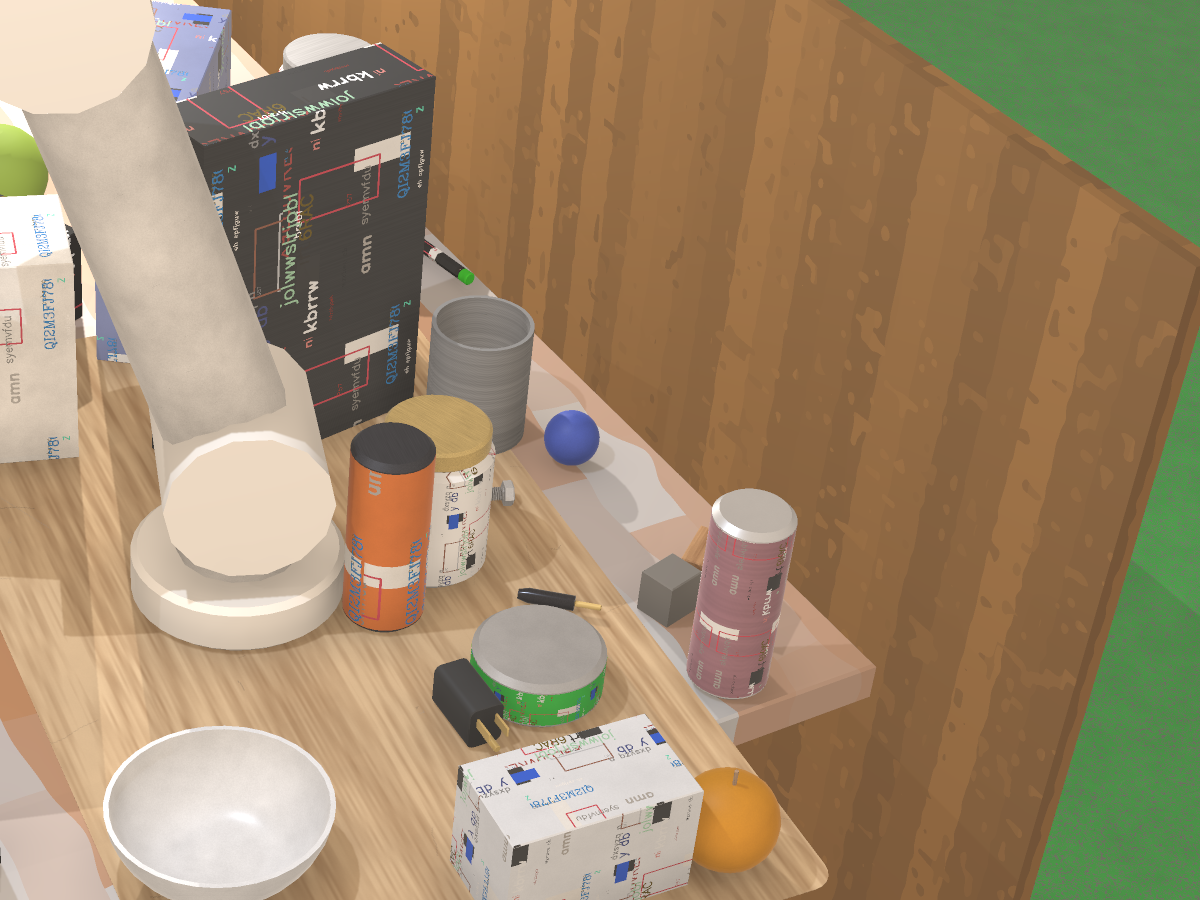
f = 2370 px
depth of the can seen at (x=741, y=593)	1.45 m
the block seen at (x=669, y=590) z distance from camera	1.54 m
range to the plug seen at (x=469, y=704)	1.43 m
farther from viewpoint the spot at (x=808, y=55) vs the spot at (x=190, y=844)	the spot at (x=808, y=55)
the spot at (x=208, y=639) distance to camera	1.48 m
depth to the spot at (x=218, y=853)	1.34 m
